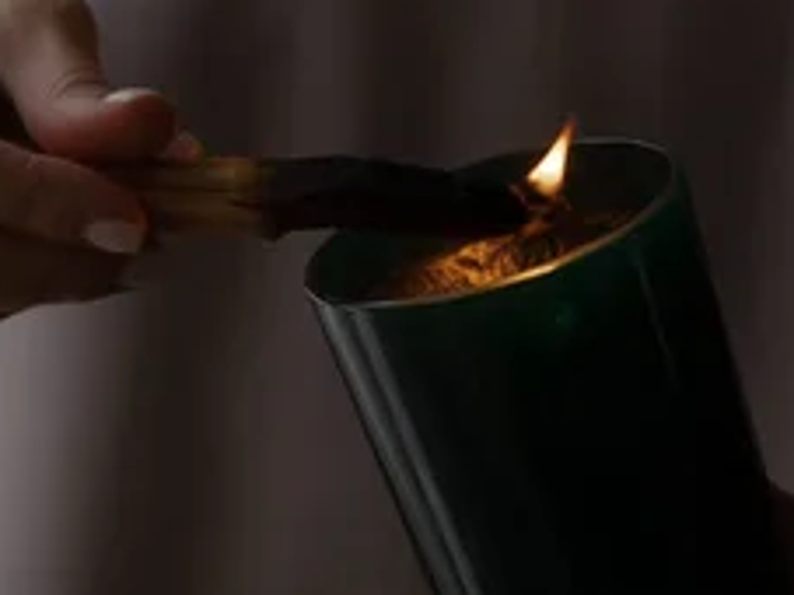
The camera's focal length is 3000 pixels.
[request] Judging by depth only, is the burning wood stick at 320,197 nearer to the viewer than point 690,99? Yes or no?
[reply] yes
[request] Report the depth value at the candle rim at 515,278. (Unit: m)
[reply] 0.570
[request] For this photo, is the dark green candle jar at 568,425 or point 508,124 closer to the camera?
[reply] dark green candle jar at 568,425
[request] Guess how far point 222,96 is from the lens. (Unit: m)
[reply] 0.793
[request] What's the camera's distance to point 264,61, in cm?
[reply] 79.2
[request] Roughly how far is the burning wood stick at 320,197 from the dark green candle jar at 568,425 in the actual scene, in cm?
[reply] 7.1
